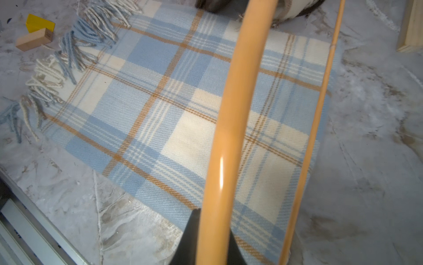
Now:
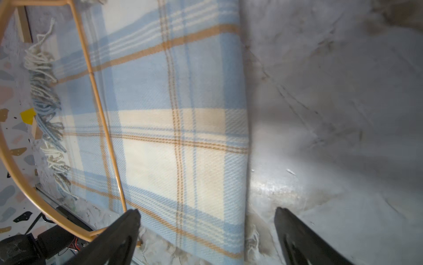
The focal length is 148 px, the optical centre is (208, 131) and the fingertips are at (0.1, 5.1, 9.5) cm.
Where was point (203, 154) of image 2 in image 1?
[274, 159]
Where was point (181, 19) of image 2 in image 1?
[297, 69]
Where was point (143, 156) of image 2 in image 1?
[202, 135]
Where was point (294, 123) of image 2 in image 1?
[344, 169]
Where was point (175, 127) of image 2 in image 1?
[255, 128]
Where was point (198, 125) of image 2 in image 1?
[279, 136]
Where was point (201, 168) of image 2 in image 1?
[268, 169]
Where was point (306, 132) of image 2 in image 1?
[351, 178]
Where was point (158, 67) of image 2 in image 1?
[263, 83]
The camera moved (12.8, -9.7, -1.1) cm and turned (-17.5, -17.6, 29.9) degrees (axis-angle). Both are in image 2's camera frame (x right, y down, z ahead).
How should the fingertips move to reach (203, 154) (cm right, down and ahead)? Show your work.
Same point in image 1: (274, 159)
Lens distortion: small
Without the rotation = (274, 159) rotated by (17.5, 17.6, -29.9) degrees = (335, 56)
Disparity in x = 335 - 203 = 132 px
Pixels from centre = 335 - 208 = 127 px
Depth = (focal length * move right - pixels from centre * move ahead) / disparity = (148 * 12.8 - 127 * (-1.1)) / 132 = (1894.4 - (-139.7)) / 132 = 2034.1 / 132 = 15.4 cm
Right of the camera ~ -0.5 cm
Down from the camera ~ 2.2 cm
Offset = (right, down, depth) - fingertips = (-0.5, 2.2, 15.4) - (0.1, 5.1, 9.5) = (-0.6, -2.9, 5.9) cm
Would the fingertips close on that exact spot? no
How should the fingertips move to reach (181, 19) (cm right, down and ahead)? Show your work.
Same point in image 1: (297, 69)
Lens distortion: small
Without the rotation = (297, 69) rotated by (17.5, 17.6, -29.9) degrees = (325, -105)
Disparity in x = 325 - 181 = 144 px
Pixels from centre = 325 - 208 = 117 px
Depth = (focal length * move right - pixels from centre * move ahead) / disparity = (148 * 12.8 - 117 * (-1.1)) / 144 = (1894.4 - (-128.7)) / 144 = 2023.1 / 144 = 14.0 cm
Right of the camera ~ -2.6 cm
Down from the camera ~ -9.9 cm
Offset = (right, down, depth) - fingertips = (-2.6, -9.9, 14.0) - (0.1, 5.1, 9.5) = (-2.7, -15.0, 4.5) cm
Would the fingertips close on that exact spot? no
